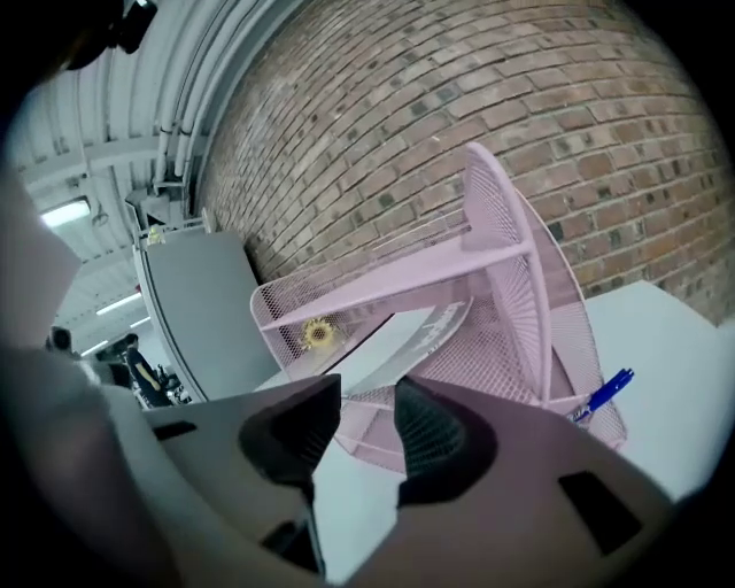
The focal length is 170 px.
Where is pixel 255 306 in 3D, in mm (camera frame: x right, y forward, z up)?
(-124, 173, -16)

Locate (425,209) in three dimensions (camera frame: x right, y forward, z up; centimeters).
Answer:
(14.5, 39.6, 20.4)

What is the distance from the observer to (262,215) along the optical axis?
2.408ft

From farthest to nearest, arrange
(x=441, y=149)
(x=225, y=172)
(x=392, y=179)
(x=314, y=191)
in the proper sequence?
(x=225, y=172) → (x=314, y=191) → (x=392, y=179) → (x=441, y=149)

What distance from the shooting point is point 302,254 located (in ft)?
2.215

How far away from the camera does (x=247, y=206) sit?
780mm

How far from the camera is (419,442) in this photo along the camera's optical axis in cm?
7.3

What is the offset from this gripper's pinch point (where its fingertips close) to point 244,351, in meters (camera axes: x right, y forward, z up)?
(-0.569, 0.584, -0.231)

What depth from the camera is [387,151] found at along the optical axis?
1.252 feet

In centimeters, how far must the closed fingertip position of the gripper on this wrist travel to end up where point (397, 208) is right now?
43.3

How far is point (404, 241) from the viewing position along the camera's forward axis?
1.485 feet

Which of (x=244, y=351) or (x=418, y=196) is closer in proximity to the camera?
(x=418, y=196)

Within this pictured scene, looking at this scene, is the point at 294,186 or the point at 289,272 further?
the point at 289,272

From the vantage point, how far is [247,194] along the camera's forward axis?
75.2 centimetres

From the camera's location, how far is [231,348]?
64.9cm

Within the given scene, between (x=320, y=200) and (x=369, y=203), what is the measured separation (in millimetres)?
189

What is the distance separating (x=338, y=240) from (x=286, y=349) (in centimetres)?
44.8

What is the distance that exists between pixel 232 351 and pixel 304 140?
0.915m

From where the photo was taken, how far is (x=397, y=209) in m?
0.430

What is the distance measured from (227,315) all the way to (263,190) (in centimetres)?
60.6

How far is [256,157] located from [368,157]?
639 mm

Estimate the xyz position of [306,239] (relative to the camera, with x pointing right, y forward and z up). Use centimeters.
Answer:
(-23.6, 63.7, 20.2)

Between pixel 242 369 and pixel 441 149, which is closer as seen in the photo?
pixel 441 149

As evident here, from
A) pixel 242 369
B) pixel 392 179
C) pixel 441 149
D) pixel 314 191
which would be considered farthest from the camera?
pixel 242 369

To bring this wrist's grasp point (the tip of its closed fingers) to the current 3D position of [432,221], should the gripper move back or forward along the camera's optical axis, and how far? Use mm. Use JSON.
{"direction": "forward", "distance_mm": 291}

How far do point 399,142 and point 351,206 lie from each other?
220mm

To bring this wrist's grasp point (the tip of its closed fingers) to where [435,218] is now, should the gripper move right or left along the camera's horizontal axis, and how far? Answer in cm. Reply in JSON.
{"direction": "right", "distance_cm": 17.6}
